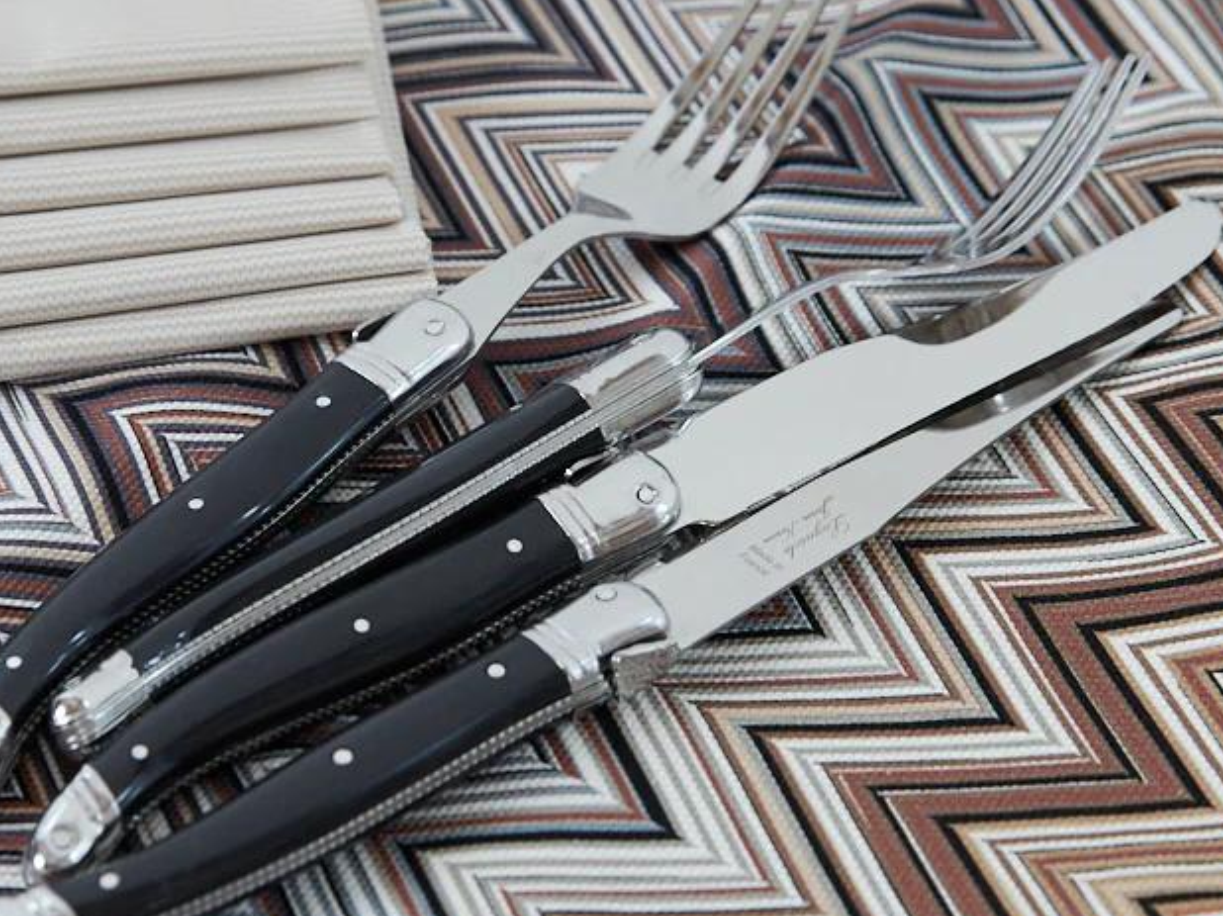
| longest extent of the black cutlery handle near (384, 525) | 11.2 centimeters |
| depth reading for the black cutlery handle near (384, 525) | 54.8 centimeters |
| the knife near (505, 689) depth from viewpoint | 52.7 centimeters |
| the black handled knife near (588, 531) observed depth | 54.3 centimeters |
